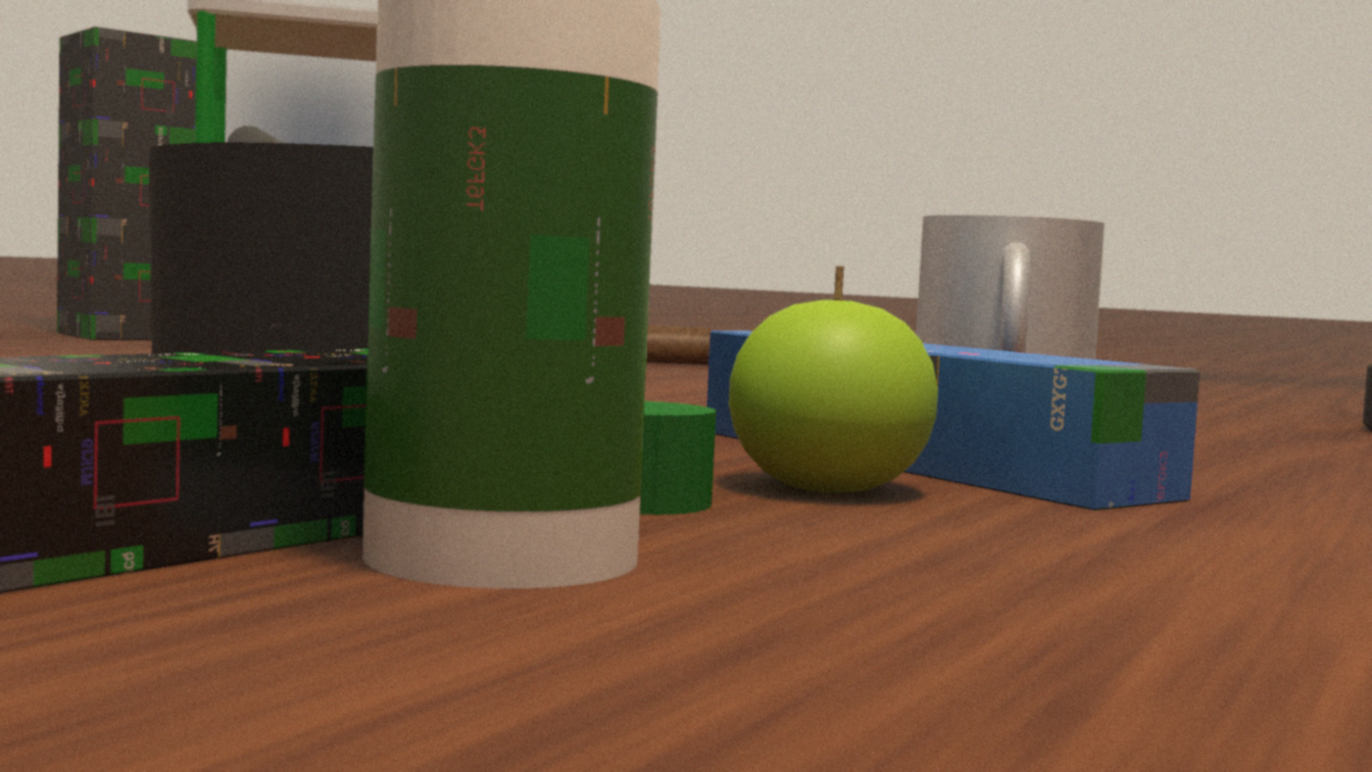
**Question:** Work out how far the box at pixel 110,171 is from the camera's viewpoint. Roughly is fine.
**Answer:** 917 millimeters

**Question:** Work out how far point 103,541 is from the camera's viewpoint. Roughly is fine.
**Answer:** 265 millimeters

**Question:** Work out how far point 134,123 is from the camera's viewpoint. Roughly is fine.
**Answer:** 925 millimeters

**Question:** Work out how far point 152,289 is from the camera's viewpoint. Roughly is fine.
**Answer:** 467 millimeters

